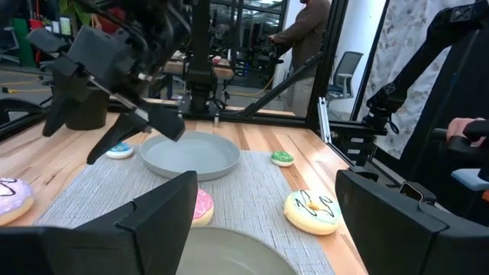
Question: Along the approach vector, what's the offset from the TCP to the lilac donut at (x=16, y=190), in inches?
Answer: 6.7 in.

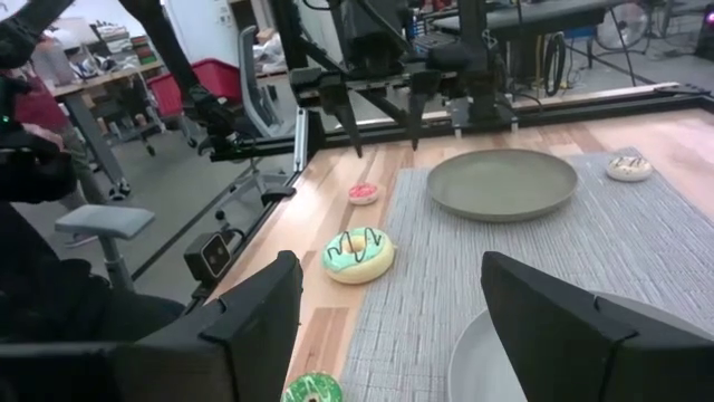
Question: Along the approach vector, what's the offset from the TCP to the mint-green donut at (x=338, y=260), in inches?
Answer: 10.1 in.

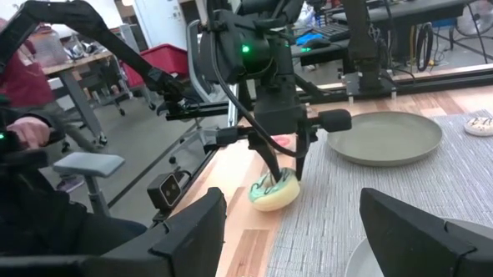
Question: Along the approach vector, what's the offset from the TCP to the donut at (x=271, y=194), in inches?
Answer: 9.8 in.

